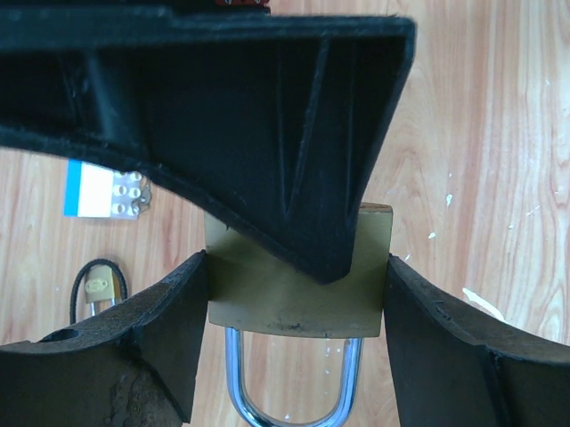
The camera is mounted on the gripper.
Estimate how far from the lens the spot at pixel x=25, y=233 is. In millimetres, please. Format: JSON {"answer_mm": 426}
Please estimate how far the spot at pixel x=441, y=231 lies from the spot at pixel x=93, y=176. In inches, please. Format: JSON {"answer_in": 11.4}
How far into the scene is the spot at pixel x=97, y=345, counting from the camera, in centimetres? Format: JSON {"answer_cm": 6.5}
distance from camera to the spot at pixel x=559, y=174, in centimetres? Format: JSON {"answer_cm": 22.1}
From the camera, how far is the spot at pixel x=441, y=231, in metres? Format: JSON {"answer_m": 0.247}
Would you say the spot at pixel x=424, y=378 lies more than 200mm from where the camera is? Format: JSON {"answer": false}
